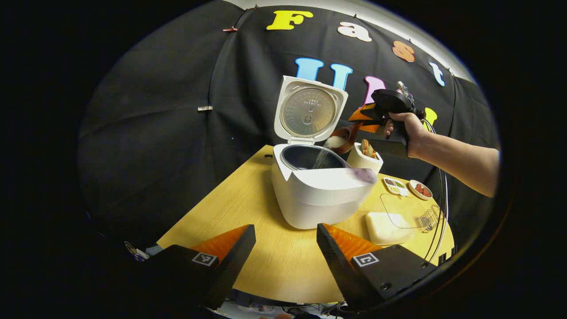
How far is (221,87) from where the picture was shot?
0.693 metres

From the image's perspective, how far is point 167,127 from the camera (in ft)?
1.671

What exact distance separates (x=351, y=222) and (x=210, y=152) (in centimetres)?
90.5

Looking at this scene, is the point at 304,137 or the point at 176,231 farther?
the point at 304,137

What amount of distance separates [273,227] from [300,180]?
0.615ft

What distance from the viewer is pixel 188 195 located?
0.754 metres

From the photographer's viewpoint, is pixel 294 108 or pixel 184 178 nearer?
pixel 294 108

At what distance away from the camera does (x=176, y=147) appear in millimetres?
607

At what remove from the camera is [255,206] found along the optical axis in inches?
15.49

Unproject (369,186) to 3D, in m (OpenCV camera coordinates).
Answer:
(0.191, 0.063, 0.274)

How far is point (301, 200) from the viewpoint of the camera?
0.871ft

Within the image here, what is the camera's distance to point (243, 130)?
83.2cm

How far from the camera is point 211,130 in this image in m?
0.794

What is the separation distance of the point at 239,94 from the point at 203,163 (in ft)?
1.834

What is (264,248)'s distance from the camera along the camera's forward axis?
0.270 m

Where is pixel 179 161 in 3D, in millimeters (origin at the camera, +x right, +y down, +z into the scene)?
(-600, -2, 645)

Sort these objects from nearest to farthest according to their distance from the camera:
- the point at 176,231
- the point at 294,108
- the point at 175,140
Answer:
1. the point at 176,231
2. the point at 294,108
3. the point at 175,140

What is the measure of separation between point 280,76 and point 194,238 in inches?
35.13

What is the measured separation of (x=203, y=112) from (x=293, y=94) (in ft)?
2.016

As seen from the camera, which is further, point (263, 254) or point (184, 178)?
point (184, 178)

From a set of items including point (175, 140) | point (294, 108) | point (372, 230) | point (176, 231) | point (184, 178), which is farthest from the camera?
point (184, 178)

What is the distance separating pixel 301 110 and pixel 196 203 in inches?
37.80

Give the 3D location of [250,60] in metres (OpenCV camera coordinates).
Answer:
(-0.204, -0.688, 0.615)
